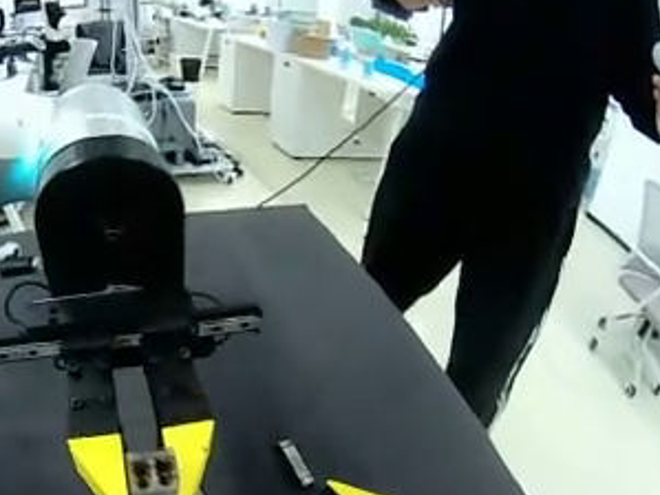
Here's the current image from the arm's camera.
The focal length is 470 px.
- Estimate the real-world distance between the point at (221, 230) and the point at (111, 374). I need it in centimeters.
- 59 cm
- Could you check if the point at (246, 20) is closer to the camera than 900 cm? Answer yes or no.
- yes
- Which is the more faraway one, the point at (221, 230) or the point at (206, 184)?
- the point at (206, 184)
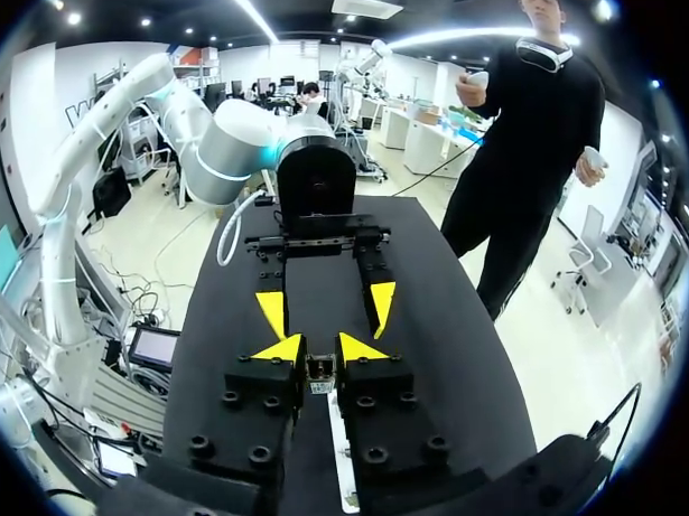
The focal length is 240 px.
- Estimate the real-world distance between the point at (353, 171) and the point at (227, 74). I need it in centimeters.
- 628 cm
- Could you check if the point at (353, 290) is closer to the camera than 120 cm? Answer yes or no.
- yes
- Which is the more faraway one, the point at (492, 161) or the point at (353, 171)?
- the point at (492, 161)
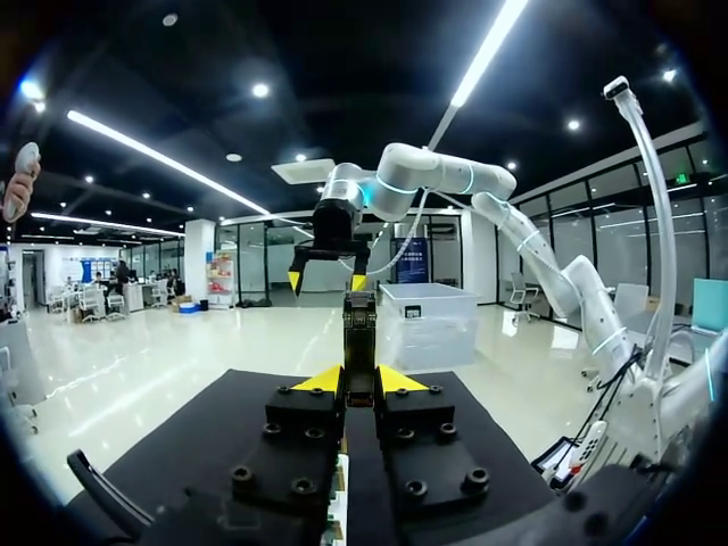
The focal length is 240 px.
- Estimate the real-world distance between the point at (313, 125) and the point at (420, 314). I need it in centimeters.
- 249 cm
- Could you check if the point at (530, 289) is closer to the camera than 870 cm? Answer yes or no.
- yes
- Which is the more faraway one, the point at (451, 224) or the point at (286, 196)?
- the point at (451, 224)
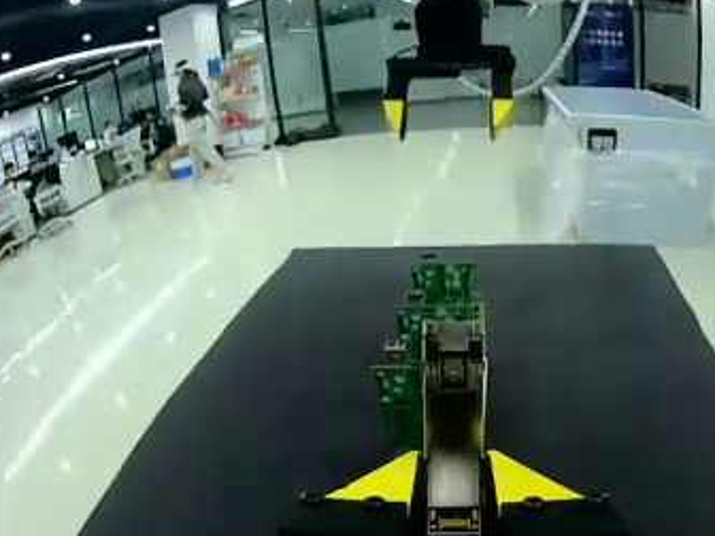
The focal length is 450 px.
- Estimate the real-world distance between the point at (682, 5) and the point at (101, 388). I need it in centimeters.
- 652 cm
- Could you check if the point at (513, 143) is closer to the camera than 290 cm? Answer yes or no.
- no
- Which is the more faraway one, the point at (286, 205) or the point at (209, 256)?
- the point at (286, 205)
